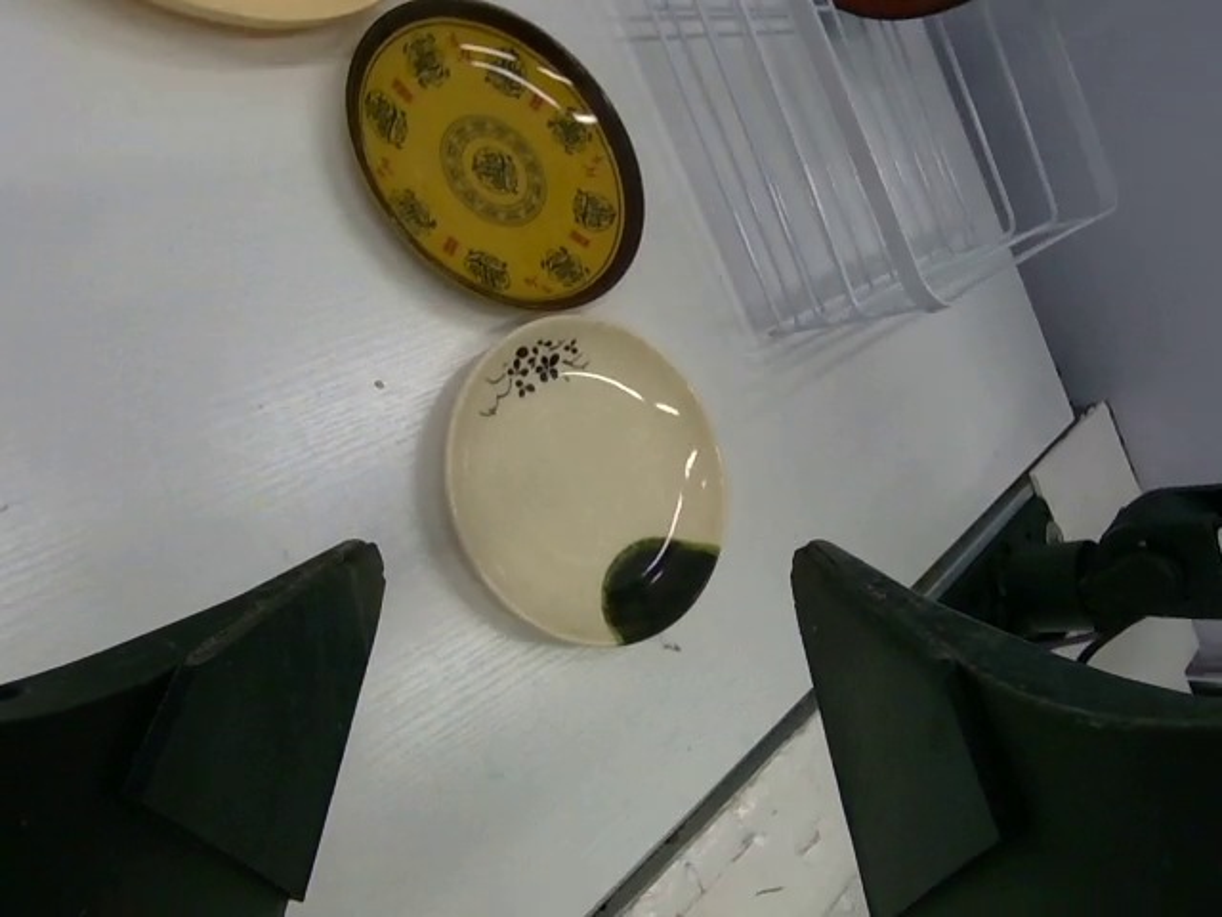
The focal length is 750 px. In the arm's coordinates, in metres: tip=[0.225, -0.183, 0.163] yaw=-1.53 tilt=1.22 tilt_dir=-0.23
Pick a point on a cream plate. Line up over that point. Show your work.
Cream plate: at (583, 459)
Spot straight below the gripper: (348, 598)
Offset right in the image ≈ 0.103 m
Offset up in the image ≈ 0.068 m
Image right, in the arm's axes = (cos(yaw), sin(yaw)) = (cos(-1.53), sin(-1.53)) = (0.041, -0.999)
Image up, in the arm's axes = (-sin(yaw), cos(yaw)) = (0.999, 0.041)
Move = offset right × image right + offset up × image up = 0.103 × (0.041, -0.999) + 0.068 × (0.999, 0.041) = (0.072, -0.100) m
New position = tip + move = (0.225, -0.183) + (0.072, -0.100) = (0.297, -0.283) m
Distance to move = √(0.072² + (-0.100)²) = 0.123 m
Already lined up (within 0.02 m)? 0.123 ≥ 0.02, so no
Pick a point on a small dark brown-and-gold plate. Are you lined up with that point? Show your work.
Small dark brown-and-gold plate: at (493, 151)
Spot straight below the gripper: (348, 598)
Offset right in the image ≈ 0.051 m
Offset up in the image ≈ 0.209 m
Image right, in the arm's axes = (cos(yaw), sin(yaw)) = (cos(-1.53), sin(-1.53)) = (0.041, -0.999)
Image up, in the arm's axes = (-sin(yaw), cos(yaw)) = (0.999, 0.041)
Move = offset right × image right + offset up × image up = 0.051 × (0.041, -0.999) + 0.209 × (0.999, 0.041) = (0.211, -0.042) m
New position = tip + move = (0.225, -0.183) + (0.211, -0.042) = (0.436, -0.225) m
Distance to move = √(0.211² + (-0.042)²) = 0.215 m
Lined up (within 0.02 m)? 0.215 ≥ 0.02, so no
